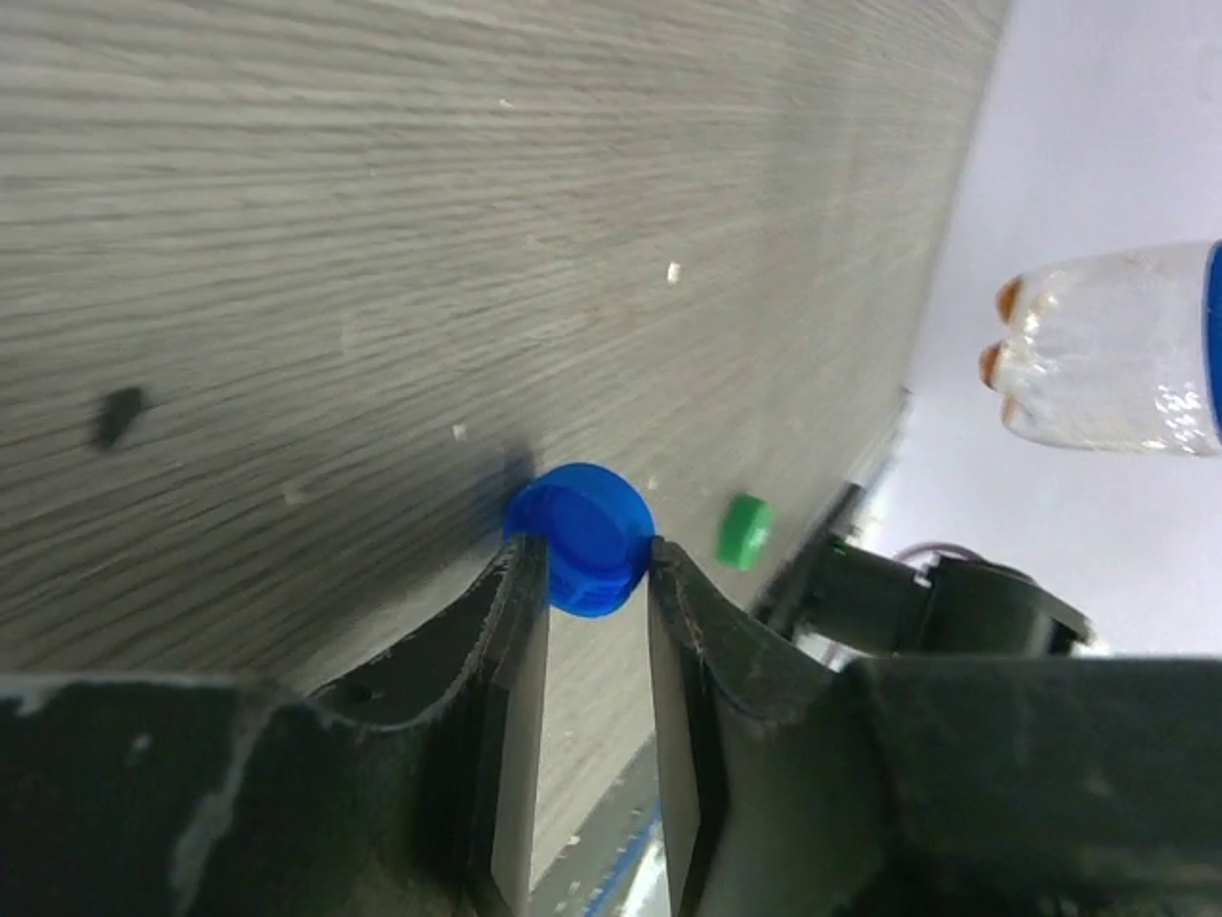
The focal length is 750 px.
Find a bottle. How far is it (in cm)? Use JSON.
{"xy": [1104, 362], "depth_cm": 23.8}
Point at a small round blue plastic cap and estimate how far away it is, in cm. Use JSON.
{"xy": [592, 516], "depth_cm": 14.3}
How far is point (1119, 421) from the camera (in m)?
0.244
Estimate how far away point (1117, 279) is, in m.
0.234
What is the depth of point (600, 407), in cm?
17.5
